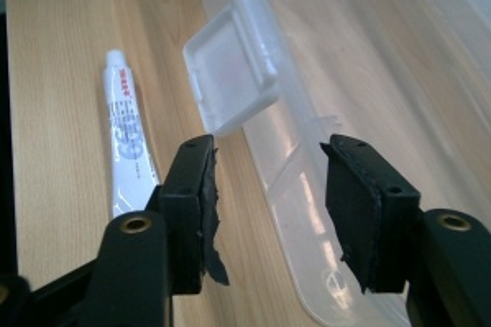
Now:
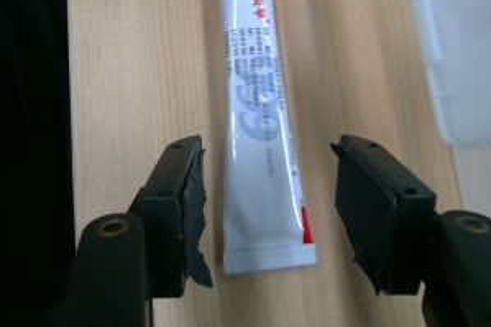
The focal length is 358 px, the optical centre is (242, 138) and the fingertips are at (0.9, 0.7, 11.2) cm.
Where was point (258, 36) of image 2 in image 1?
[126, 105]
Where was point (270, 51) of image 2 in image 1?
[133, 112]
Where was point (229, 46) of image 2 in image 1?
[110, 112]
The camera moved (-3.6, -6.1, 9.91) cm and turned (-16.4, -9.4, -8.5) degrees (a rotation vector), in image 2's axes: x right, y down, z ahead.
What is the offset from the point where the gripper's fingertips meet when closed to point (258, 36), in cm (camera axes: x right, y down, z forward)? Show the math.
Same point in image 1: (126, 105)
Lens distortion: small
With the camera's turn undone = (126, 105) rotated by (16.4, 9.4, 8.5) degrees = (196, -14)
Disparity in x = 196 − 258 = -62 px
Pixels from centre = 196 − 242 = -46 px
Depth = (focal length × move right − pixels from centre × move ahead) ÷ disparity = (358 × (-3.6) − (-46) × 9.91) ÷ (-62) = (-1288.8 − (-455.86)) ÷ (-62) = -832.94 ÷ (-62) = 13.4 cm
Right of the camera = (x − centre x) × depth ÷ focal length = (258 − 242) × 13.4 ÷ 358 = 0.6 cm
Down from the camera = (y − centre y) × depth ÷ focal length = (36 − 138) × 13.4 ÷ 358 = -3.8 cm
From the fingertips = (right, down, depth) − fingertips = (0.6, -3.8, 13.4) − (0.9, 0.7, 11.2) = (-0.3, -4.5, 2.2) cm
Between the fingers? no
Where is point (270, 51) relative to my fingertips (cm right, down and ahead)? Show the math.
Same point in image 1: (133, 112)
Lens distortion: small
With the camera's turn undone = (133, 112) rotated by (16.4, 9.4, 8.5) degrees = (203, -6)
Disparity in x = 203 − 270 = -67 px
Pixels from centre = 203 − 242 = -39 px
Depth = (focal length × move right − pixels from centre × move ahead) ÷ disparity = (358 × (-3.6) − (-39) × 9.91) ÷ (-67) = (-1288.8 − (-386.49)) ÷ (-67) = -902.31 ÷ (-67) = 13.5 cm
Right of the camera = (x − centre x) × depth ÷ focal length = (270 − 242) × 13.5 ÷ 358 = 1.1 cm
Down from the camera = (y − centre y) × depth ÷ focal length = (51 − 138) × 13.5 ÷ 358 = -3.3 cm
From the fingertips = (right, down, depth) − fingertips = (1.1, -3.3, 13.5) − (0.9, 0.7, 11.2) = (0.2, -4.0, 2.3) cm
Between the fingers? no
